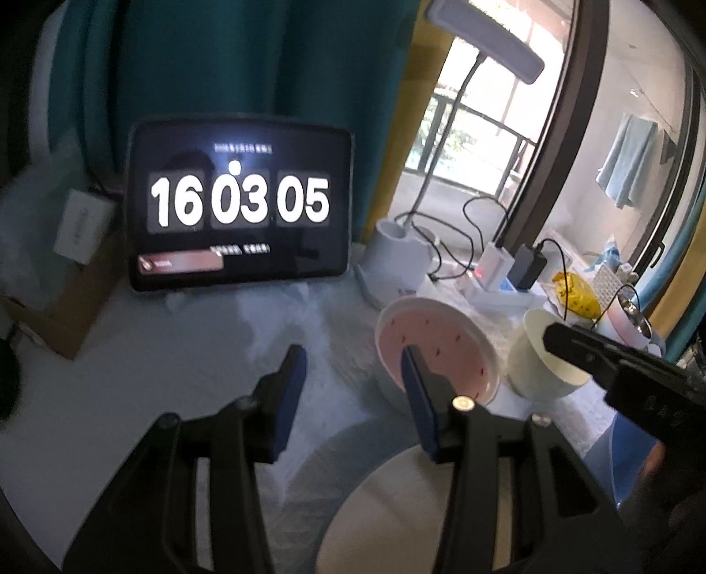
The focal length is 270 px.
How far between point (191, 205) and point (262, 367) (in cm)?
16.4

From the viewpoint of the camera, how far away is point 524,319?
255 millimetres

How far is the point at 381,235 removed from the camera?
11.99 inches

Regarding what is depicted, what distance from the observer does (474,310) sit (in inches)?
13.78

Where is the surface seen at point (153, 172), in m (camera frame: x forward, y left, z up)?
(0.189, 0.187, 0.106)

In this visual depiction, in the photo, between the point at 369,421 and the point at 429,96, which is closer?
the point at 369,421

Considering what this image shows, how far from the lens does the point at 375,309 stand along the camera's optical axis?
304 mm

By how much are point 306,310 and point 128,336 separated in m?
0.186

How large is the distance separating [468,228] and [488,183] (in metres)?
0.482

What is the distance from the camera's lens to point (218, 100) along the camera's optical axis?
217mm

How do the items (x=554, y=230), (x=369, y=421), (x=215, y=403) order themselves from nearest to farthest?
(x=215, y=403)
(x=369, y=421)
(x=554, y=230)

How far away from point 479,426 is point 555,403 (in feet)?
1.016

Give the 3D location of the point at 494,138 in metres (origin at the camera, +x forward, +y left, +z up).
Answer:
(1.685, -1.130, 1.151)

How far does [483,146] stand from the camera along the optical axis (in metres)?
1.738

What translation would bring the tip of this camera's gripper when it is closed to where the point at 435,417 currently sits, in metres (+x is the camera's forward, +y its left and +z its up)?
(-0.060, -0.025, -0.005)

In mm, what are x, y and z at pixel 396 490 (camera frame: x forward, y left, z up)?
(139, -30, -136)

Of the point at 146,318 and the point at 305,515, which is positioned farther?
the point at 146,318

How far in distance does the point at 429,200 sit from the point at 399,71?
1.752 metres

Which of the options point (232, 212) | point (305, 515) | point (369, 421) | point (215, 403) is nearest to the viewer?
point (305, 515)

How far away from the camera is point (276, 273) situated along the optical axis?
273 millimetres

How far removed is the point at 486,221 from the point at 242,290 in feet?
6.911

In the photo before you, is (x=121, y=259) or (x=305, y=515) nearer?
(x=305, y=515)

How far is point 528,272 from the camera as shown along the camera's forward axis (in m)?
0.357

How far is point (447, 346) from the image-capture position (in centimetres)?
25.5

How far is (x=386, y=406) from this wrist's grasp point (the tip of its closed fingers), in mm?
113

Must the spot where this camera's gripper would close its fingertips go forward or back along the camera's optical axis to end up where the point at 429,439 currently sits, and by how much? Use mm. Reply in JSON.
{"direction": "back", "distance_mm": 62}

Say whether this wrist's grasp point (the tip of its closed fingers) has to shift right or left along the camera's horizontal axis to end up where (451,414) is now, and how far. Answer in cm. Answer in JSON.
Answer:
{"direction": "right", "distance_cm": 3.0}
